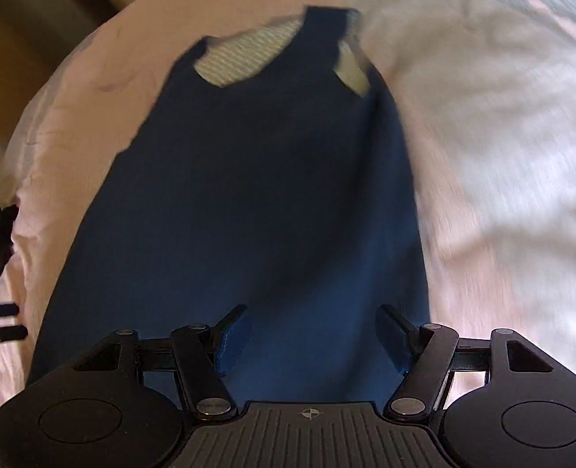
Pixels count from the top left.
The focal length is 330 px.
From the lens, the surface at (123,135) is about 49.0 centimeters away.
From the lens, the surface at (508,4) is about 29.7 centimeters away.
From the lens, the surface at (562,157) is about 20.1 centimeters away.
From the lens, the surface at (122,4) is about 144.4 centimeters away.
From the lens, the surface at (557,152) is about 20.4 centimeters away.
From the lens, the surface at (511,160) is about 22.0 centimeters away.
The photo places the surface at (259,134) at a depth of 35.6 centimeters.
